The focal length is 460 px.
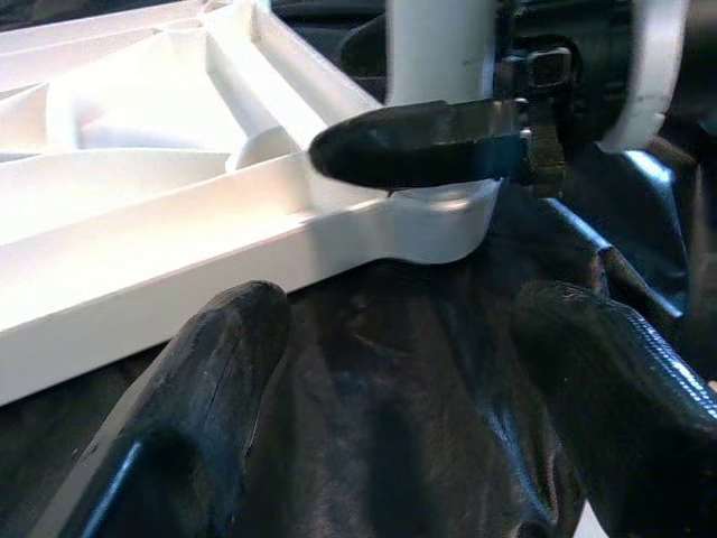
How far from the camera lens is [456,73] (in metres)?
0.150

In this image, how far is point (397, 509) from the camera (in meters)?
0.146

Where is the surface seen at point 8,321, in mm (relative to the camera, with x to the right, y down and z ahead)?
(-115, 18, 148)

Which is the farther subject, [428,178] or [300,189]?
[300,189]

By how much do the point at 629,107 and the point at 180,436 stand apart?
0.139m

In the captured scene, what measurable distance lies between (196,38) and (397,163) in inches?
9.85

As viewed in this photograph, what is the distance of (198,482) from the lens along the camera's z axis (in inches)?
2.44

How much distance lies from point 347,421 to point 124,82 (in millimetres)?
263

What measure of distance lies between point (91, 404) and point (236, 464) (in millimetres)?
128

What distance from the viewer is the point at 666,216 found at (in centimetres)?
23.6

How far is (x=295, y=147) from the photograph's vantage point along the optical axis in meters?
0.206

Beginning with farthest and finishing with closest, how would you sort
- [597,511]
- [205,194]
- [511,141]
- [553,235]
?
[553,235] > [205,194] > [511,141] > [597,511]

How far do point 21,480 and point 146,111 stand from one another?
216mm

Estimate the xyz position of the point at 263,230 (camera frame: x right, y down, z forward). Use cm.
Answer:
(-3.8, -1.4, 17.5)

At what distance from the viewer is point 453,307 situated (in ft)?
0.659

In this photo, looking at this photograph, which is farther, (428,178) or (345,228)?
(345,228)

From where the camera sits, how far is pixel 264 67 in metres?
0.274

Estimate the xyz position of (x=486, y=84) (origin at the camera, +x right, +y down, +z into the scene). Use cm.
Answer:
(4.1, -6.1, 15.2)

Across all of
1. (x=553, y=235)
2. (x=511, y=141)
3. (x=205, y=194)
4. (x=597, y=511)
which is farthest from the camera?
(x=553, y=235)

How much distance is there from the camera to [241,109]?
0.893 feet

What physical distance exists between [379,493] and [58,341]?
0.396 ft

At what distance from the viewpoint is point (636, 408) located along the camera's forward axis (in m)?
0.062
